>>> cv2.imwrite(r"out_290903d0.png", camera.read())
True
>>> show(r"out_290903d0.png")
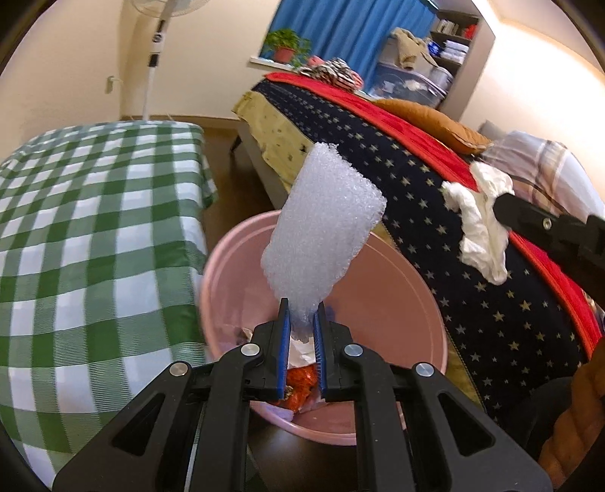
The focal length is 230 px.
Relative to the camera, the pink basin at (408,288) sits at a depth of 0.27 m.
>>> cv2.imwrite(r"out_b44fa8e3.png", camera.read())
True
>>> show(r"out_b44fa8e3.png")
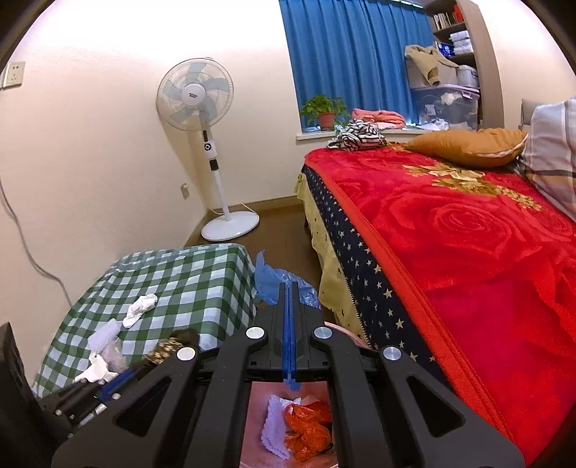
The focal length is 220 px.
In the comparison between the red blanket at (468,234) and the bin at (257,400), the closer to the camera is the red blanket.
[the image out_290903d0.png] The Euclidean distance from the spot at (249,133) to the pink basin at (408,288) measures 0.81 m.
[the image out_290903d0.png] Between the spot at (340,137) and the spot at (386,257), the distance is 0.22 m.
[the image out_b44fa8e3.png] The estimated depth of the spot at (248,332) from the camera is 0.08 m.
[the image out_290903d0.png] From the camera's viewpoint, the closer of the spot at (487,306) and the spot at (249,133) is the spot at (487,306).
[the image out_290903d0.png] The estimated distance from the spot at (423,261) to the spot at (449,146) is 0.61 m.
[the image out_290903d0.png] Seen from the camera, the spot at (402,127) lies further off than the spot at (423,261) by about 0.06 m.
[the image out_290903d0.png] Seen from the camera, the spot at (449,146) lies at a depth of 0.61 m.
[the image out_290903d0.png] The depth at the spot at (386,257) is 0.29 m.
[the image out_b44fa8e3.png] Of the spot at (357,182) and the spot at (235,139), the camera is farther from the spot at (235,139).
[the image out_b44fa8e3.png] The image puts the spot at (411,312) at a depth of 0.17 m.
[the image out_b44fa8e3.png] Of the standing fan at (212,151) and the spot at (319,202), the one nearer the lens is the spot at (319,202).
